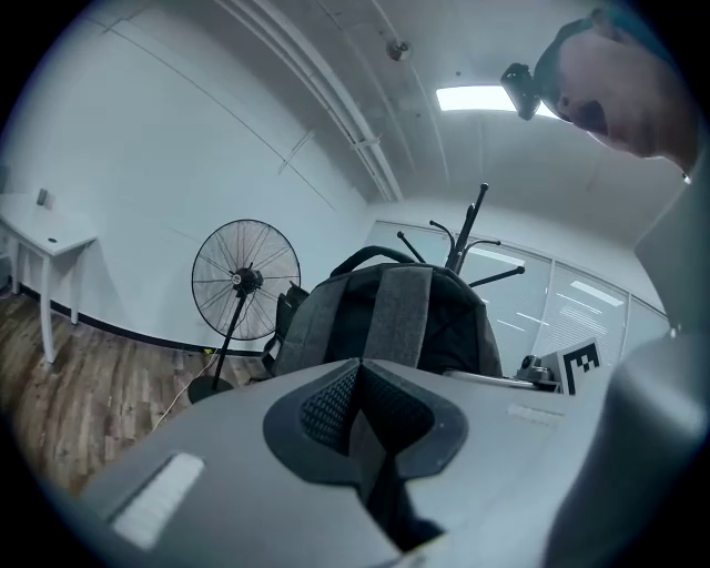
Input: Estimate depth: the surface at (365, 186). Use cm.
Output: Roughly 227.4 centimeters.
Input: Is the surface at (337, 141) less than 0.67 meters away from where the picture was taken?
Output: No.
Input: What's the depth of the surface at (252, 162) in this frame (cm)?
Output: Roughly 114.2 centimeters.
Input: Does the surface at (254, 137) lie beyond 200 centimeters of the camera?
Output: No.
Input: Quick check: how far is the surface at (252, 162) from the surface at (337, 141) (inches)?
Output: Roughly 42.2 inches.
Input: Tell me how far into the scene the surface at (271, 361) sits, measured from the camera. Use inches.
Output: Roughly 48.3 inches.
